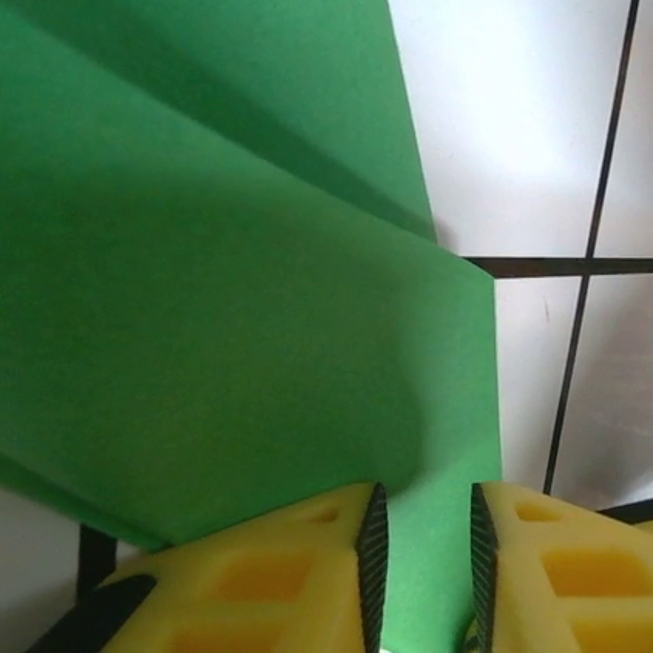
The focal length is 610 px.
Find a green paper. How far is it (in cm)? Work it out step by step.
Position in the image: (182, 345)
Edges: (74, 516), (269, 163)
Size in the image = √((269 − 74)² + (516 − 163)²) = 403 px
Actual size ≈ 4.3 cm
Depth = focal length × actual size / size in the image = 610 × 4.3 / 403 = 6.5 cm
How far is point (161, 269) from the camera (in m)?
0.06
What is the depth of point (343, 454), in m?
0.09
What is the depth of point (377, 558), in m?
0.09
